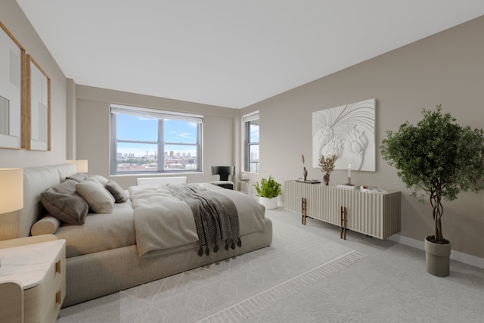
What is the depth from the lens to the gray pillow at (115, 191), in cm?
266.0
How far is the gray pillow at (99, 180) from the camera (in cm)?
299.5
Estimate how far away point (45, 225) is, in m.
1.64
